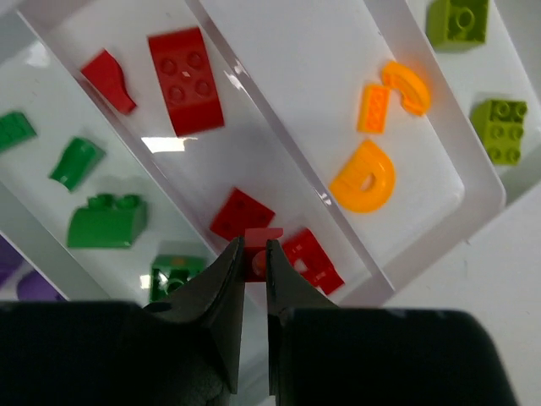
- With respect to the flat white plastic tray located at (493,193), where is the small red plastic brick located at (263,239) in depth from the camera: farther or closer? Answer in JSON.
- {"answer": "closer"}
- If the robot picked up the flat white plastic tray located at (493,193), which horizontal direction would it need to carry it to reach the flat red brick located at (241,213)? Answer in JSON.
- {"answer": "left"}
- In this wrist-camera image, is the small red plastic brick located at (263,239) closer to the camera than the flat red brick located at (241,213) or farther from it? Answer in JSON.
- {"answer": "closer"}
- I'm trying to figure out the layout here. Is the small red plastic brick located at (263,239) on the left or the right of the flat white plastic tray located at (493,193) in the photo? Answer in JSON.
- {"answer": "left"}
